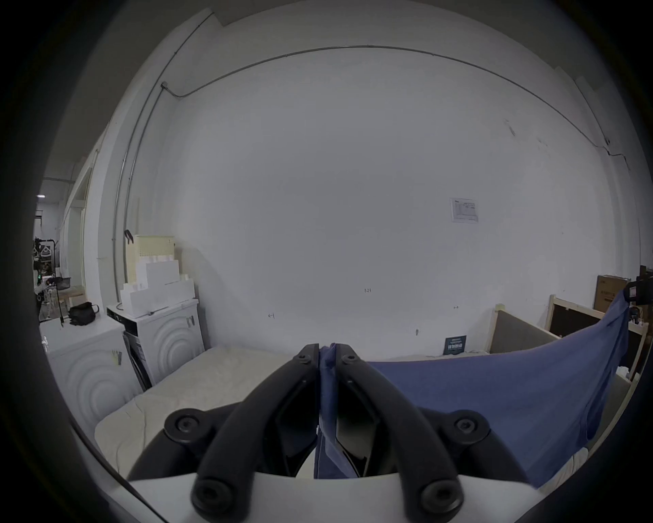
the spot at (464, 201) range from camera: 1044 mm.
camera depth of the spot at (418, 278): 1128 mm.
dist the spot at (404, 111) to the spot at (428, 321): 1498 mm.
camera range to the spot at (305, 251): 1227 mm.
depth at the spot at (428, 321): 1129 mm.
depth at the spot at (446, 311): 1106 mm.
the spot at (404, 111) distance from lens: 1054 mm.
